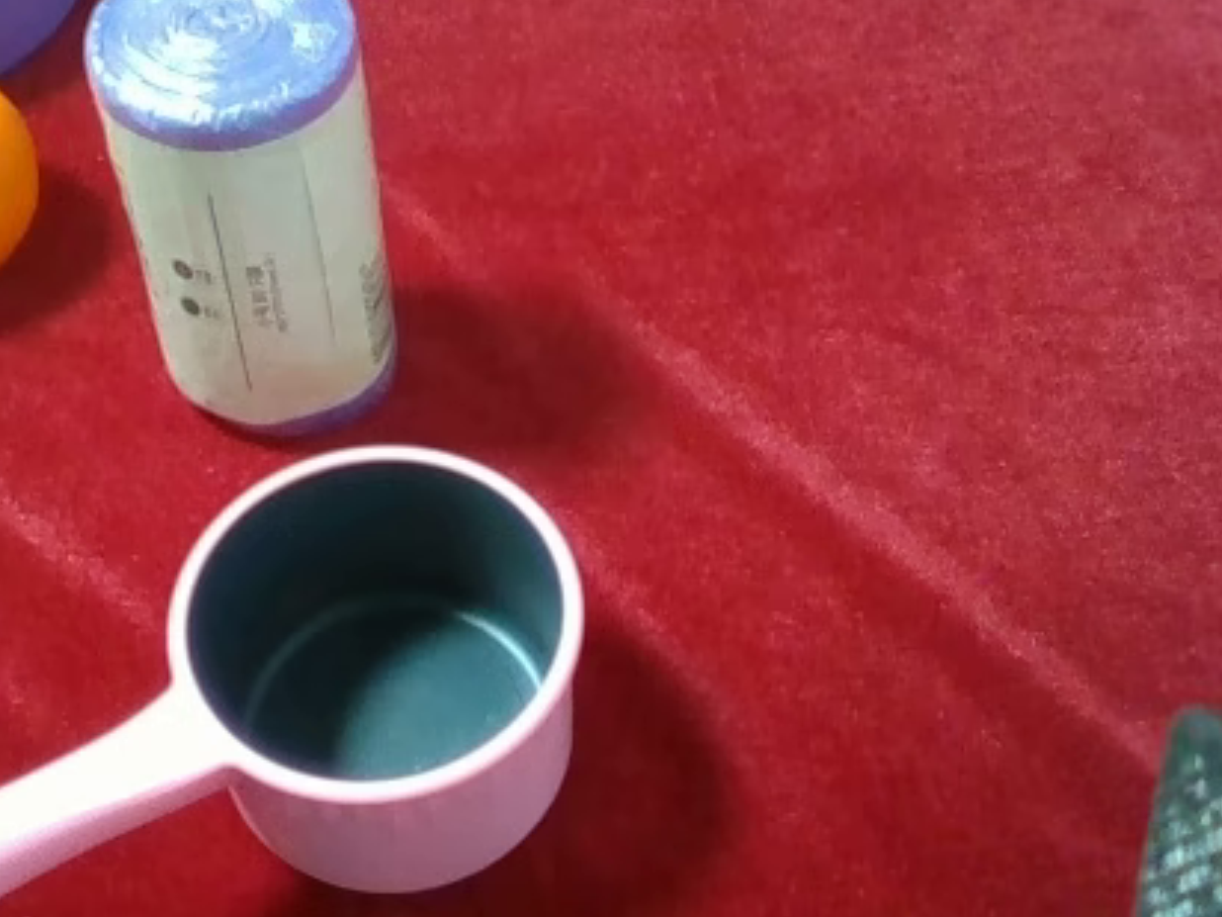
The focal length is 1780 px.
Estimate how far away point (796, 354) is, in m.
0.478
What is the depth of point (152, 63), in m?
0.401
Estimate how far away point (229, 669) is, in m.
0.406
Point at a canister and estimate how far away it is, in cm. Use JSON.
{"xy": [244, 188], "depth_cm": 40.3}
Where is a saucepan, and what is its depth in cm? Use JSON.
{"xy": [384, 666], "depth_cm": 42.3}
